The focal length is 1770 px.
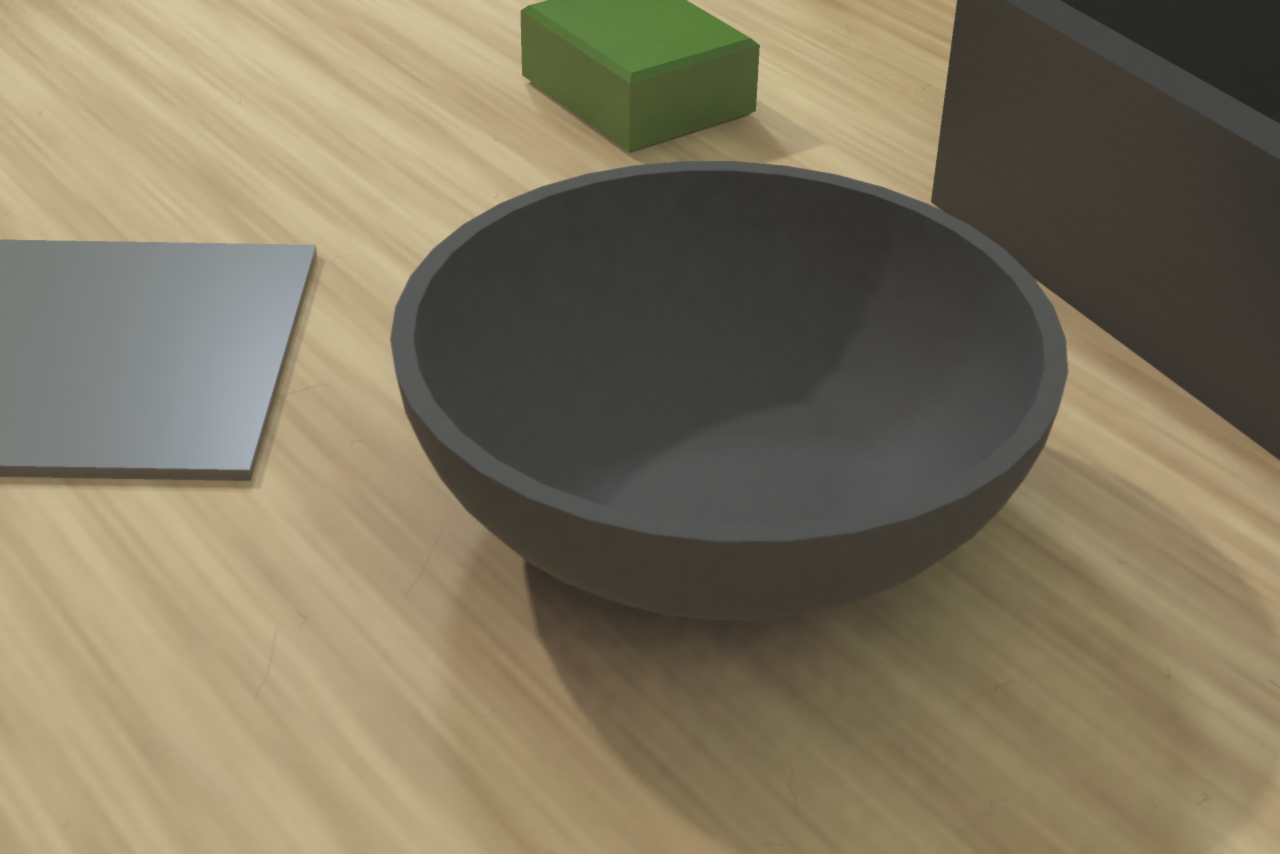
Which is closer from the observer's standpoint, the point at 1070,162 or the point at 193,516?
the point at 193,516

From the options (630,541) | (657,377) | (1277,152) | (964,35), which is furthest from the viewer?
(964,35)

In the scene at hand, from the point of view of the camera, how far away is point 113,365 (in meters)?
0.274

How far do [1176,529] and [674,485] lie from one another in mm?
71

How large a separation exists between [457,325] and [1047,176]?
0.105m

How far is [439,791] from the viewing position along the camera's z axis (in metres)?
0.210

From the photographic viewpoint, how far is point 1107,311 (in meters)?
0.288

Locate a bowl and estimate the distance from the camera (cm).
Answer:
(727, 383), 26.9 cm

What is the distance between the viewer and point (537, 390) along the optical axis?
0.851 ft

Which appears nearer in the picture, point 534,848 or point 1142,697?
point 534,848

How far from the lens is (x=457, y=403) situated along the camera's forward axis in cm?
24.4

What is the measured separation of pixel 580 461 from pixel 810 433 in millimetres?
34

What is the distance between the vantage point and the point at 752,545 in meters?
0.200

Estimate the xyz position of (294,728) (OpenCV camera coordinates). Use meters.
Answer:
(-0.042, 0.037, 0.217)

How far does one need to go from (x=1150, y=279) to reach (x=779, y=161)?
3.27 inches

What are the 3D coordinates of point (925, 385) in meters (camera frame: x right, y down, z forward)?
(0.041, -0.006, 0.257)

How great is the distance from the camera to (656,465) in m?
0.253

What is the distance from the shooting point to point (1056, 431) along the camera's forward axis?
0.268 meters
